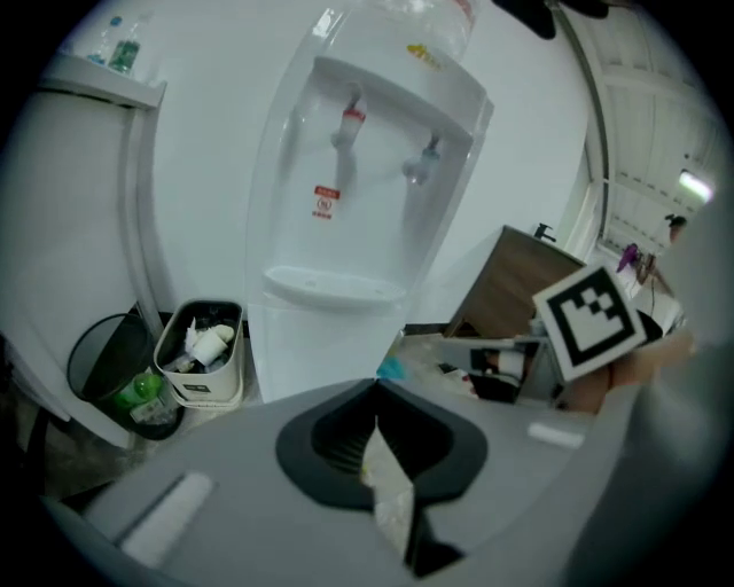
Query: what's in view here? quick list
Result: A water dispenser, two bins, some bottles on a ledge, a black-and-white marker and the gripper's jaws.
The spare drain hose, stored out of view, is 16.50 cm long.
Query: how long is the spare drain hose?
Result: The spare drain hose is 16.50 cm long.
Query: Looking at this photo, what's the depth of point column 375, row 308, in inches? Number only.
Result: 12
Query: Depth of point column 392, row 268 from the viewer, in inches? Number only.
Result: 12
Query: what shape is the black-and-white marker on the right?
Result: Square
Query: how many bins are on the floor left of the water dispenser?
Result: There are two bins.
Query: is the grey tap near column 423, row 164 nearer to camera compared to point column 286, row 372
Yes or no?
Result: Yes
